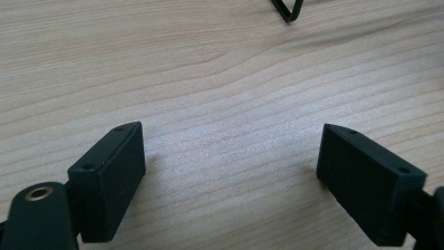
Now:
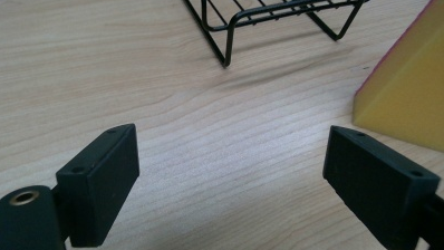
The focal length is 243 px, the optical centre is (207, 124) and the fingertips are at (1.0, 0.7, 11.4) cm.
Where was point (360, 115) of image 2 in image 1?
out of view
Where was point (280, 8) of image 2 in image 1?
out of view
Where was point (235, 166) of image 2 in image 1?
[310, 144]
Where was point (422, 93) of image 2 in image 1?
out of view
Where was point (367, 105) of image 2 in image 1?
out of view
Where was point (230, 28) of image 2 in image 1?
out of view
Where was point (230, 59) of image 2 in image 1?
[298, 14]
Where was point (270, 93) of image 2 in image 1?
[349, 55]
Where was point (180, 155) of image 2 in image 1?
[238, 126]
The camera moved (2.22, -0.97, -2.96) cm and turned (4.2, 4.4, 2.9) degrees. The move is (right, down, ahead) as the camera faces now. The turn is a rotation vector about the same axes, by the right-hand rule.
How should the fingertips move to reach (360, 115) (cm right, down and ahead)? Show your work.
Same point in image 1: out of view, so can't triangulate
Estimated depth ≈ 15.3 cm
Right of the camera = (x - centre x) × depth / focal length = (360 - 207) × 15.3 / 243 = 9.6 cm
Down from the camera = (y - centre y) × depth / focal length = (115 - 124) × 15.3 / 243 = -0.6 cm
From the fingertips = (right, down, depth) - fingertips = (9.6, -0.6, 15.3) - (1.0, 0.7, 11.4) = (8.6, -1.3, 3.9) cm
Is that point where the fingertips would close? no
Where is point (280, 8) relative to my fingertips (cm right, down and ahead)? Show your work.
Same point in image 1: out of view, so can't triangulate
Estimated depth ≈ 15.3 cm
Right of the camera = (x - centre x) × depth / focal length = (280 - 207) × 15.3 / 243 = 4.6 cm
Down from the camera = (y - centre y) × depth / focal length = (8 - 124) × 15.3 / 243 = -7.3 cm
From the fingertips = (right, down, depth) - fingertips = (4.6, -7.3, 15.3) - (1.0, 0.7, 11.4) = (3.6, -8.0, 3.9) cm
Is that point where the fingertips would close? no
